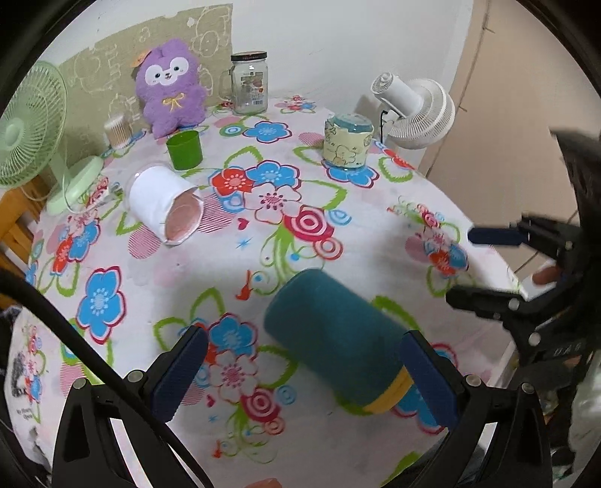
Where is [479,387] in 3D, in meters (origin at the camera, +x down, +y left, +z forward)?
(0.046, -0.064, 0.055)

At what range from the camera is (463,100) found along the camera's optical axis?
0.706 metres

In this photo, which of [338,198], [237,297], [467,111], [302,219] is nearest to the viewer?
[237,297]

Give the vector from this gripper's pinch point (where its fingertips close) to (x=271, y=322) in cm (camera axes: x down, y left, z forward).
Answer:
(0.6, 2.1, 2.0)

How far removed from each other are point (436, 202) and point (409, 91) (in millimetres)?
498

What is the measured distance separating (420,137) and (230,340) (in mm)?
726

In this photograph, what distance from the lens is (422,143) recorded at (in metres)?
0.588

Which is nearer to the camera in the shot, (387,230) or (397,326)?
(397,326)

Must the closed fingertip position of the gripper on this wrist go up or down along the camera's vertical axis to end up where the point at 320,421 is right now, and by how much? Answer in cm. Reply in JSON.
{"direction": "down", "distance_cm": 9.0}

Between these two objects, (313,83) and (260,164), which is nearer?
(260,164)

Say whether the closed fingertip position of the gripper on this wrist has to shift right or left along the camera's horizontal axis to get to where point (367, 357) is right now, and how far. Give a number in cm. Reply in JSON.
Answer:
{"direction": "right", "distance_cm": 3.9}

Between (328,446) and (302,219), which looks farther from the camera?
(302,219)

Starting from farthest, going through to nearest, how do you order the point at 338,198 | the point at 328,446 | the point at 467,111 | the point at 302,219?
the point at 467,111
the point at 338,198
the point at 302,219
the point at 328,446

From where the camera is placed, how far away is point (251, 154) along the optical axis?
0.320 m

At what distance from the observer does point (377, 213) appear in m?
0.267

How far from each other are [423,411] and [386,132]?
2.523ft

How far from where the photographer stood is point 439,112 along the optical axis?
1.609ft

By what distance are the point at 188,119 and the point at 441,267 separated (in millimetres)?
506

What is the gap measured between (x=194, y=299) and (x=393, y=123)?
2.497ft

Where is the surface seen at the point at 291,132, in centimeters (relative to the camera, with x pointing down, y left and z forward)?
(-22.8, 1.9, 36.3)

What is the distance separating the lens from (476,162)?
823 millimetres

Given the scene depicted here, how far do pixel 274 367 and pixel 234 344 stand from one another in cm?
3.8

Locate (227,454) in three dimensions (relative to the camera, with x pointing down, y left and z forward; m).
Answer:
(0.151, 0.059, 0.127)

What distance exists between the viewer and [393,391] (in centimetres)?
11.7

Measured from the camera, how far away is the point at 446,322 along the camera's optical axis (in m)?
0.197

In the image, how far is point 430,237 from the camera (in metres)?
0.255

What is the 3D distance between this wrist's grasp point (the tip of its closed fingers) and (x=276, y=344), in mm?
64
